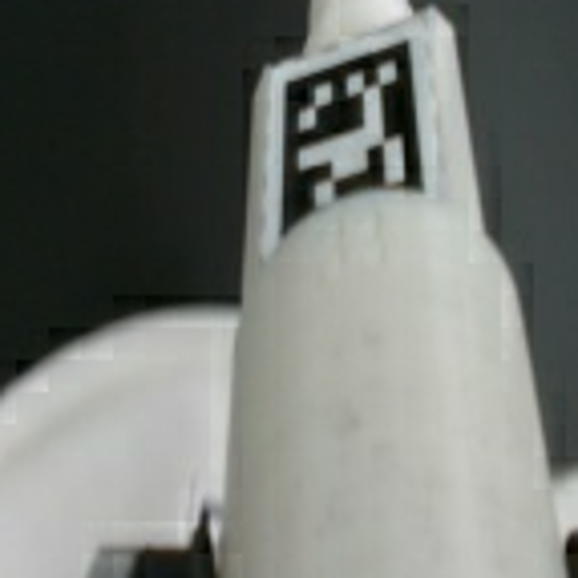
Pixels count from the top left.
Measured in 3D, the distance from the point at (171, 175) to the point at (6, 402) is 6 centimetres.
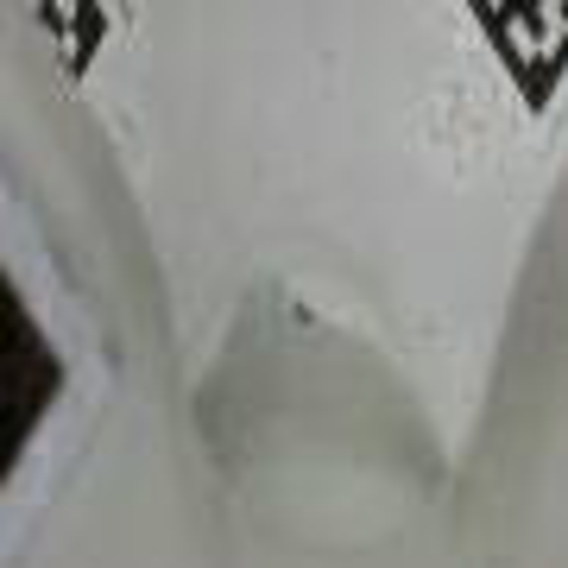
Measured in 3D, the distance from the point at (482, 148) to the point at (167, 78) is 5 centimetres.
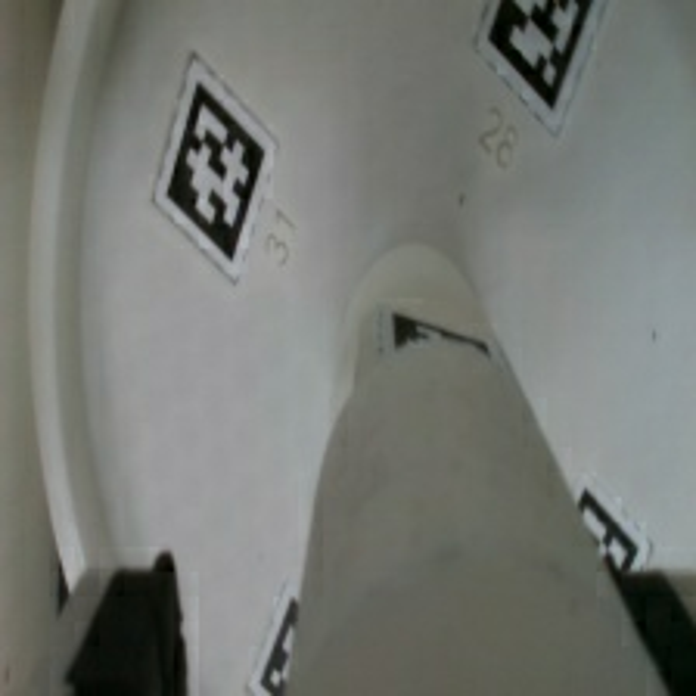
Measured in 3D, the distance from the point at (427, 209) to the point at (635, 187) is 5 centimetres.
